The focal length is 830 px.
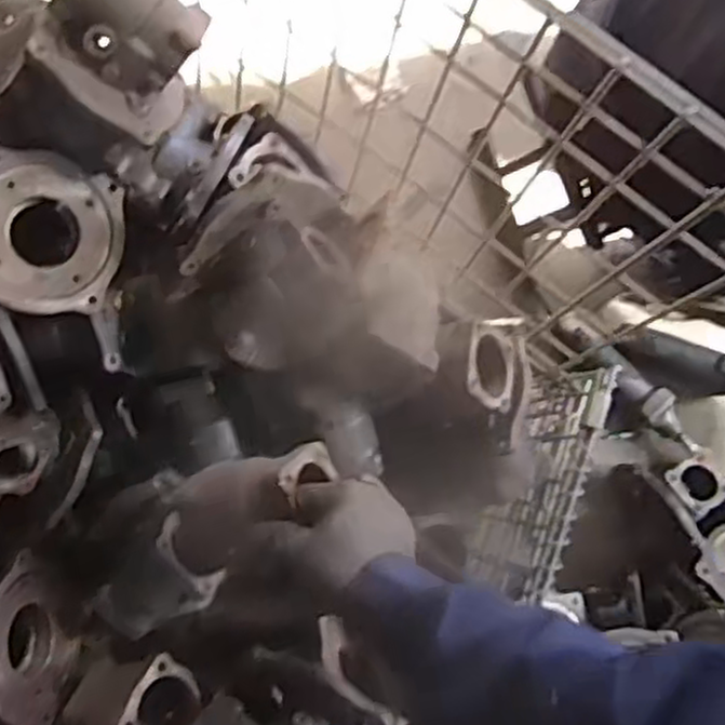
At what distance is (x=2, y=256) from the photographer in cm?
77.7

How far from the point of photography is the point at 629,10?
1.05 m

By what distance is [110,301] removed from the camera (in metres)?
0.83

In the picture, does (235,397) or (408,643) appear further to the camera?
(235,397)

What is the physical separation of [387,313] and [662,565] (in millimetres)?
740

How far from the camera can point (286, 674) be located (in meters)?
0.75

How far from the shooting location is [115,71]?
2.370 feet

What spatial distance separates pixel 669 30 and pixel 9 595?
1.00m

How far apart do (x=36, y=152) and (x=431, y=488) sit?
539 mm

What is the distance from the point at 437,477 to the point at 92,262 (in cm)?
42.5

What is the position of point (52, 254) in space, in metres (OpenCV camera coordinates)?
(-0.386, -0.134, 0.983)

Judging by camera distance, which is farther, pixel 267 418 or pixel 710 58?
pixel 710 58

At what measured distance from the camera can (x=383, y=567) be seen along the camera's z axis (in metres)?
0.58

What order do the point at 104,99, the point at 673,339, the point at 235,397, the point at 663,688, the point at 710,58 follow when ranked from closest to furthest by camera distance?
the point at 663,688 < the point at 104,99 < the point at 235,397 < the point at 710,58 < the point at 673,339

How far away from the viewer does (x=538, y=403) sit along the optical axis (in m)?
0.94

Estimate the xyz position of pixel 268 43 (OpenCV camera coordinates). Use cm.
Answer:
(-9.3, -31.2, 78.9)

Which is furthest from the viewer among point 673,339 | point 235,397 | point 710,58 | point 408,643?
point 673,339

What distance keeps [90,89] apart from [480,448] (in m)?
0.52

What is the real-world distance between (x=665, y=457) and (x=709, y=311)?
25.7 cm

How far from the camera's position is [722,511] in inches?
50.73

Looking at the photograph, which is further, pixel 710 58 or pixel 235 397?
pixel 710 58

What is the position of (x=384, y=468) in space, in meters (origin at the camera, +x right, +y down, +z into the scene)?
(0.019, 0.111, 0.892)

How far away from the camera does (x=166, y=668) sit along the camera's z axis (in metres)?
0.76
